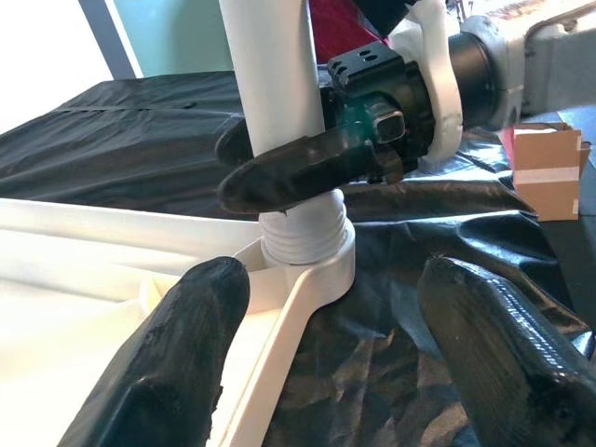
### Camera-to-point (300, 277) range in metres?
About 0.19 m.

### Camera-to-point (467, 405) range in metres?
About 0.08 m.

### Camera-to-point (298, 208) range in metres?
About 0.19 m.

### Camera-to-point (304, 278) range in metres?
About 0.19 m.

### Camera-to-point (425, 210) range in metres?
About 0.26 m.

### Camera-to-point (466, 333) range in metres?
About 0.08 m.

